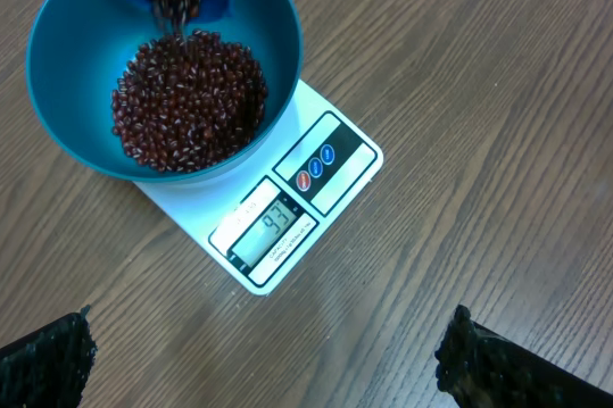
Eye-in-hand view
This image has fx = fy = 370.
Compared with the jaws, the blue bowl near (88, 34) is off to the left.
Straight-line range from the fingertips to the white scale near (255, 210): 19 cm.
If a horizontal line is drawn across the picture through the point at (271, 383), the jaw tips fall above it.
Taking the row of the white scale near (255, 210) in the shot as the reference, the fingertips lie below it.
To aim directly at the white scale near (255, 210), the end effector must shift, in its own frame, down.
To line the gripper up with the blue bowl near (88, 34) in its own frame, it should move 13 cm to the left and 7 cm up.
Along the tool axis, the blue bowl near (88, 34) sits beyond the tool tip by 21 cm.
